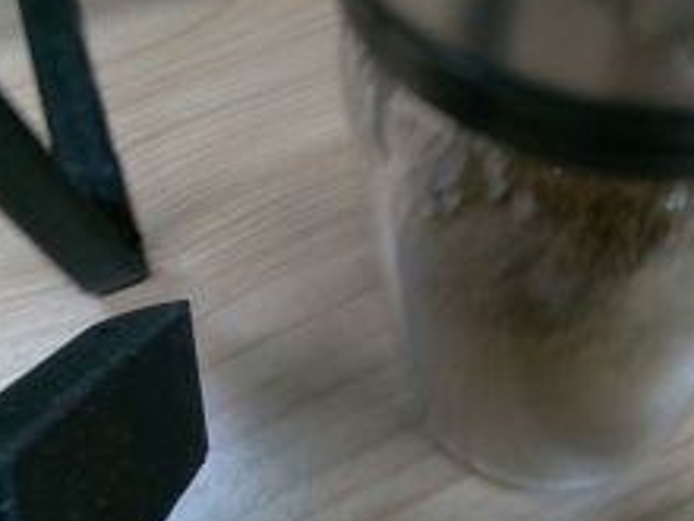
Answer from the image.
deeper object, the surface at x=143, y=178 vs the surface at x=604, y=459:
surface at x=143, y=178
farther object (the surface at x=209, y=266 | the surface at x=83, y=74):
surface at x=83, y=74
the surface at x=143, y=39 camera distance (centimeters):
19.1
the surface at x=348, y=396 camera distance (centimeters):
13.7
